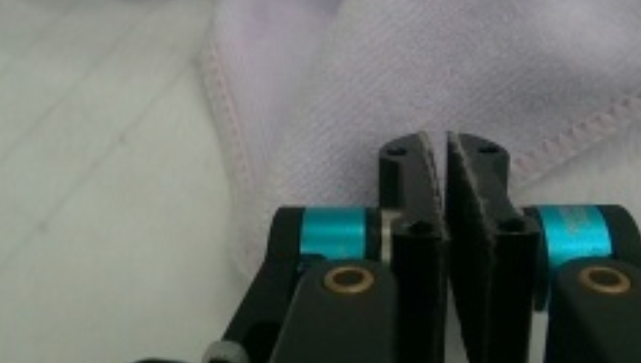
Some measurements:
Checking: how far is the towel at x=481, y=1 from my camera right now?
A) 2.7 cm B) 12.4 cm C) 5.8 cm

B)

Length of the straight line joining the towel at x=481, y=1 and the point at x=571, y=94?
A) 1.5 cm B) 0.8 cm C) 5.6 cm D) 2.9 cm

D)

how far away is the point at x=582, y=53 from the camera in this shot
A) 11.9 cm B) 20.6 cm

A)

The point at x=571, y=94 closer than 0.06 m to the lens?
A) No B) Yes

A)

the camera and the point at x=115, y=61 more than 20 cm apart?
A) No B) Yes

A)

